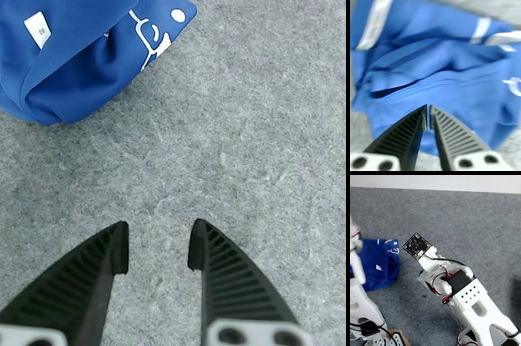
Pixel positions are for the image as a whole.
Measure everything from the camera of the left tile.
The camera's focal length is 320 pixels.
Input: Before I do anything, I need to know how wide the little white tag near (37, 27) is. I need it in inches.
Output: 0.4 in
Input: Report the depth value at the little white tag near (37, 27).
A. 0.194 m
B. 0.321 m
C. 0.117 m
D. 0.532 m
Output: A. 0.194 m
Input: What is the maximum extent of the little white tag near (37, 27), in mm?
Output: 16 mm
